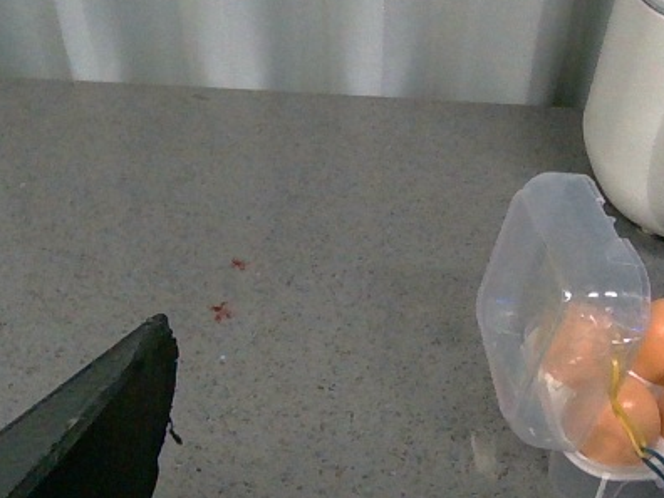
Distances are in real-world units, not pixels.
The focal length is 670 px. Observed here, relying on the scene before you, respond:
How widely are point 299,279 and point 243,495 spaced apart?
0.523 ft

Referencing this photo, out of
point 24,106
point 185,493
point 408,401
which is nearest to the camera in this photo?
point 185,493

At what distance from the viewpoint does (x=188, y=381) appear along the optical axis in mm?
381

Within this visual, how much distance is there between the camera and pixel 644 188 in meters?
0.442

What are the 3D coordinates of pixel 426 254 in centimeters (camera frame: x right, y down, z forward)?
(6.7, 0.3, 47.2)

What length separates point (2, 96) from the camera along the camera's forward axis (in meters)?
0.695

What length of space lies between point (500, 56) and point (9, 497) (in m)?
0.668

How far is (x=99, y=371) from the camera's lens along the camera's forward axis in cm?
8.7

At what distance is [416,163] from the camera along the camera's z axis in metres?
0.582

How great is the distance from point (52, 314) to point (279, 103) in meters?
0.342

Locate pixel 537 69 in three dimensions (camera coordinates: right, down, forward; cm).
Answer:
(21.2, -18.5, 66.6)

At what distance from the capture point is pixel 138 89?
711 mm

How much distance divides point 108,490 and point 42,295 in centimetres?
38.9

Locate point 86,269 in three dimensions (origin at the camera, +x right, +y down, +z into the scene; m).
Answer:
(-0.163, 0.013, 0.462)

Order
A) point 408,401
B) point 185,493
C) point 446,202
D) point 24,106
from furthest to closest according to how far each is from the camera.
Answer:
point 24,106, point 446,202, point 408,401, point 185,493

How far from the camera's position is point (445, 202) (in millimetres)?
529

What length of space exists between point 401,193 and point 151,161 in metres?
0.217

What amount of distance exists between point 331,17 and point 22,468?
0.649 m

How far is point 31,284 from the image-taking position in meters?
0.449

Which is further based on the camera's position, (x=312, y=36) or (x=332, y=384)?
(x=312, y=36)

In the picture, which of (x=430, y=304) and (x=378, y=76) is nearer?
(x=430, y=304)

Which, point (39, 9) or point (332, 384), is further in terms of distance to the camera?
point (39, 9)

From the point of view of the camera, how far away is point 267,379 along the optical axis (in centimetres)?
38.1
